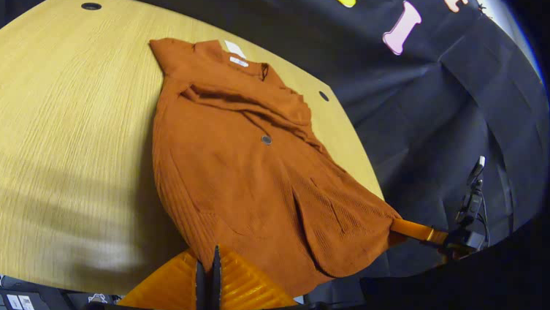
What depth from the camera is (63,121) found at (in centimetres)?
19.5

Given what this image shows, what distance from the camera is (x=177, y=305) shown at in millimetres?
73

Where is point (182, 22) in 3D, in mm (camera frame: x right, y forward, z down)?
(-228, 510, -420)

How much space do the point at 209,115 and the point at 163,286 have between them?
0.303m

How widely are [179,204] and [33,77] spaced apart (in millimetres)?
312

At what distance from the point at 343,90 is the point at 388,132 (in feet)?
0.977

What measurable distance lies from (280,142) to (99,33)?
0.450m

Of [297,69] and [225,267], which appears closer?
[225,267]

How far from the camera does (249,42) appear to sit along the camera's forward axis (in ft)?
2.254

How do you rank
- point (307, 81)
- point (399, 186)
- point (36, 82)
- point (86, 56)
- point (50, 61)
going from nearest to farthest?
1. point (36, 82)
2. point (50, 61)
3. point (86, 56)
4. point (307, 81)
5. point (399, 186)

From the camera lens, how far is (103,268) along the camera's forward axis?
6.00 inches

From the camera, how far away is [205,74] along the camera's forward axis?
1.294 feet

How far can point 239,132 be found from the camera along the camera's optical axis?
369 mm

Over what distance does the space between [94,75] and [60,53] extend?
9.8cm

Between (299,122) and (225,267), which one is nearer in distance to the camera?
(225,267)

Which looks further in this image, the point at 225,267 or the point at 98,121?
the point at 98,121

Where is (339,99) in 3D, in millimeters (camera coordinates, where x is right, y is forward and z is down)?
(306, 1023, -283)

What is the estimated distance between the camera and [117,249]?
0.573 feet

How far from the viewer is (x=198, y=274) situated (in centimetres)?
10.5

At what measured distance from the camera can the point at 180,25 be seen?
497mm

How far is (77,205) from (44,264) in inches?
3.23

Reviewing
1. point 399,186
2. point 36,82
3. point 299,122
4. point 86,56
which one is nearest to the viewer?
point 36,82

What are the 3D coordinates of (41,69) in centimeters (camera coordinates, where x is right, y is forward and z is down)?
(-33.5, 19.2, -15.4)
